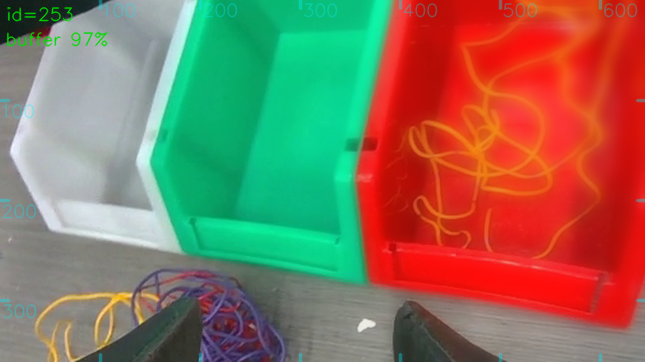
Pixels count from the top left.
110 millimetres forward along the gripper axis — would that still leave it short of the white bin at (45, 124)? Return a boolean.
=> True
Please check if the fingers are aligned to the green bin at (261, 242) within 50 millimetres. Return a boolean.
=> False
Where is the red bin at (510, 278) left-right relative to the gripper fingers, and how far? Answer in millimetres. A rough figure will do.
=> Close to 96 millimetres right.
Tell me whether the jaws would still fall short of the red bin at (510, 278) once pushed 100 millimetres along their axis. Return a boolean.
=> False
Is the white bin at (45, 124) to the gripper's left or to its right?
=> My answer: left.
